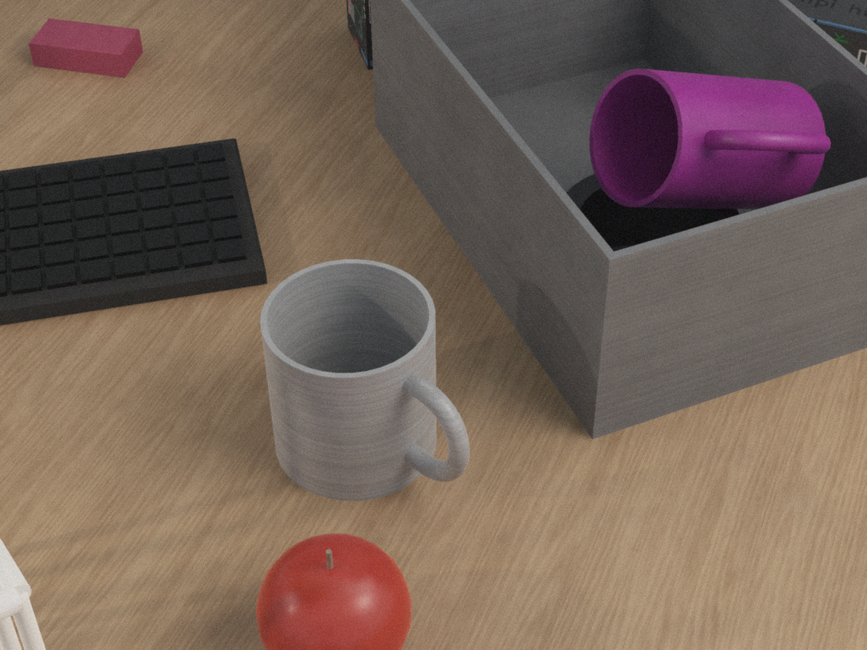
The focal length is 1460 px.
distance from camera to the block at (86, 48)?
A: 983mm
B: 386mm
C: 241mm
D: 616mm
A: 983mm

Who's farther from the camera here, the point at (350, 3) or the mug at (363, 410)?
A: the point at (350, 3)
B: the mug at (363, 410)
A: the point at (350, 3)

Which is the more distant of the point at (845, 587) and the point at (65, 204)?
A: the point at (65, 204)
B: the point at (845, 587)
A: the point at (65, 204)

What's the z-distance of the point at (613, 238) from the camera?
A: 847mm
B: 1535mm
A: 847mm

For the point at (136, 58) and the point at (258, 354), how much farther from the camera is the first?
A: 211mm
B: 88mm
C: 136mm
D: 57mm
A: 211mm

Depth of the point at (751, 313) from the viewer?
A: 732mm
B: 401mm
A: 732mm

